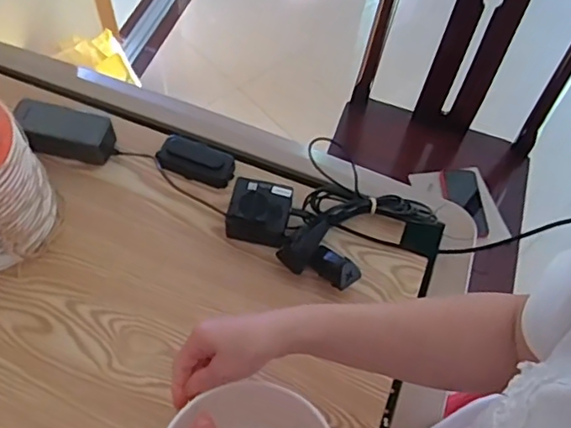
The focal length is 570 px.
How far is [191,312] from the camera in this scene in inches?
27.56

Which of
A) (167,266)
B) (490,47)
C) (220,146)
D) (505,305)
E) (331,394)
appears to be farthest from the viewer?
(490,47)

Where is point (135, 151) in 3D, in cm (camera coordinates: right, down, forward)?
(-21.2, -8.9, 80.8)

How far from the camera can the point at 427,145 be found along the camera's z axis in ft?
4.278

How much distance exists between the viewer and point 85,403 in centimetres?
64.1

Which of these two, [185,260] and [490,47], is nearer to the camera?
[185,260]

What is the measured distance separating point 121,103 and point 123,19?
1.642 metres

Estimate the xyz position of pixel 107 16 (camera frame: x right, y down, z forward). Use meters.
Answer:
(-0.467, -0.518, 1.495)

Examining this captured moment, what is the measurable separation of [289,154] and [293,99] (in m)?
1.350

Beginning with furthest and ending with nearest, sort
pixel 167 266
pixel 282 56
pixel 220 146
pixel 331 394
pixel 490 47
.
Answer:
1. pixel 282 56
2. pixel 490 47
3. pixel 220 146
4. pixel 167 266
5. pixel 331 394

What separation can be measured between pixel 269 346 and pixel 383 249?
1.008 feet

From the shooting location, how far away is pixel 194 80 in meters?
2.261

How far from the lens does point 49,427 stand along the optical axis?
24.63 inches

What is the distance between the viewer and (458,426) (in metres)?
0.511

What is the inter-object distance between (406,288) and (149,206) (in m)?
0.358

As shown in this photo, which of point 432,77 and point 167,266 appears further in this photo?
point 432,77

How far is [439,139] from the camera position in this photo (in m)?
1.294

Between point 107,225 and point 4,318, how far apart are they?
0.541 ft

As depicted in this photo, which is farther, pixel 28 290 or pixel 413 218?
pixel 413 218

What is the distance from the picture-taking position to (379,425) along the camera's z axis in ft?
2.156

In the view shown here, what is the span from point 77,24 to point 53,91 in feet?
2.270

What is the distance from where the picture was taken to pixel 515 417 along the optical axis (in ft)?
1.087

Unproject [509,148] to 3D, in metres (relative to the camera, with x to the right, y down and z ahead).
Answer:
(0.505, -0.149, 1.287)
